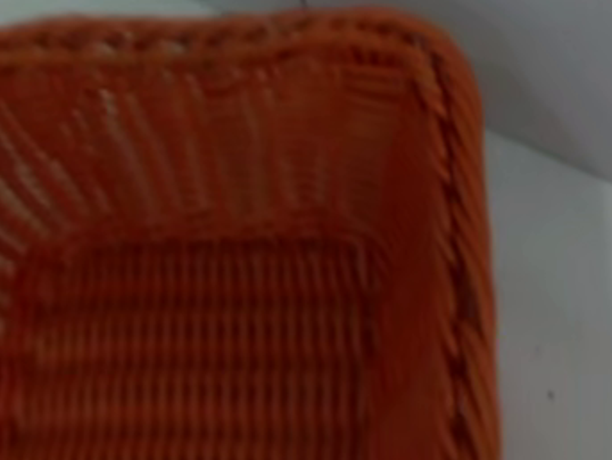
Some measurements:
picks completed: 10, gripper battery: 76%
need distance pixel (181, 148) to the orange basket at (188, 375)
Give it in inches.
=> 3.0 inches
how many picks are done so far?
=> 10 picks
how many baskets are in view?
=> just one
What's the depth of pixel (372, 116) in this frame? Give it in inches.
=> 12.8 inches
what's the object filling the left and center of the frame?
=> an orange woven basket
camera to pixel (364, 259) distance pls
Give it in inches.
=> 14.6 inches
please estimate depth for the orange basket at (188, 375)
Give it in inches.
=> 14.3 inches
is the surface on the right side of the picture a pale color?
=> Yes, it's a pale whitish grey.
